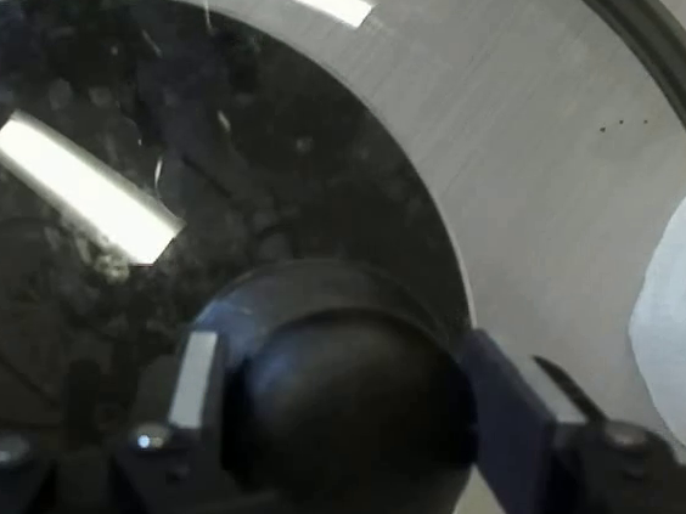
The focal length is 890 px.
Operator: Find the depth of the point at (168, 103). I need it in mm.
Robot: Around 206 mm.
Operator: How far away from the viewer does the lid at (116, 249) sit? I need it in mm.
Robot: Around 198 mm.
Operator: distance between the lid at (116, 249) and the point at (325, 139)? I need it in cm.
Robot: Around 5.8 cm.
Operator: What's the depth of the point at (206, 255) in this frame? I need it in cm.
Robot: Around 20.4 cm.
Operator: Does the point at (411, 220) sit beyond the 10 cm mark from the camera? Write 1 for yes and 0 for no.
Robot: 1
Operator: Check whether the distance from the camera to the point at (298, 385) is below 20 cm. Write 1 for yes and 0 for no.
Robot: 1
